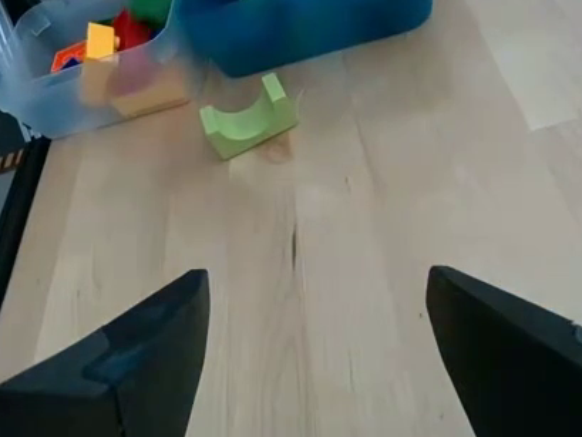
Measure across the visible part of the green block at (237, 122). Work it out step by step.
Real size ≈ 6.0 cm
Edge pixels: (207, 138), (286, 97)
Apparent size = sqrt((286 - 207)^2 + (138 - 97)^2) = 89 px
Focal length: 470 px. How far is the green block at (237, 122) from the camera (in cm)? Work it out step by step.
Distance from the camera = focal length * real size / apparent size = 470 * 6.0 / 89 = 31.7 cm
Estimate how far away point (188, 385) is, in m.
0.089
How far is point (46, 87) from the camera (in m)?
0.373
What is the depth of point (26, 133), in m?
0.444
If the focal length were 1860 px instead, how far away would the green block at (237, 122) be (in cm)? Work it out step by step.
Distance from the camera = focal length * real size / apparent size = 1860 * 6.0 / 89 = 125.4 cm
